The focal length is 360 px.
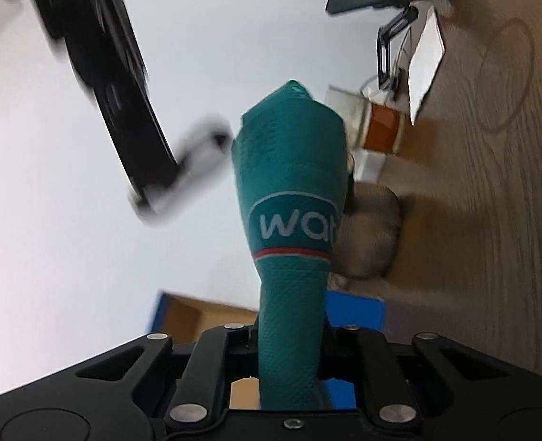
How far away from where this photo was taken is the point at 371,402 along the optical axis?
0.206 ft

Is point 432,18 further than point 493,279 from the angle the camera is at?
Yes

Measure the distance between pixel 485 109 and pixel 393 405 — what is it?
0.23m

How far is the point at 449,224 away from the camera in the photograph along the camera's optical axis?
0.816 ft

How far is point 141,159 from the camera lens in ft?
0.46

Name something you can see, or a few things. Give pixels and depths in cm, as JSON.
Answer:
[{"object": "teal shopping bag", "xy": [293, 206], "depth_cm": 10.0}]

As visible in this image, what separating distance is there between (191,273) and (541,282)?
0.70m

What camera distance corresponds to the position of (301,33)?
103.4cm

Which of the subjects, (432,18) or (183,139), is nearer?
(432,18)

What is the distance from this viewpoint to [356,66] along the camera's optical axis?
99.6 cm

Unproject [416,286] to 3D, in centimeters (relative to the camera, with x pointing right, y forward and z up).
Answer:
(12.7, 28.9, -5.8)

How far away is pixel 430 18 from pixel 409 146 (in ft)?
0.58

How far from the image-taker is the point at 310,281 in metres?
0.10

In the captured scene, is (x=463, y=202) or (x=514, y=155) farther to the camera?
(x=463, y=202)

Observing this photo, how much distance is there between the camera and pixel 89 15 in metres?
0.10

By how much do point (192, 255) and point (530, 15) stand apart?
73.7 cm

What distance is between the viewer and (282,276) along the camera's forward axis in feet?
0.32

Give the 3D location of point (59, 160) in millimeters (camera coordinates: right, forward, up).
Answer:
(-596, 863, 170)
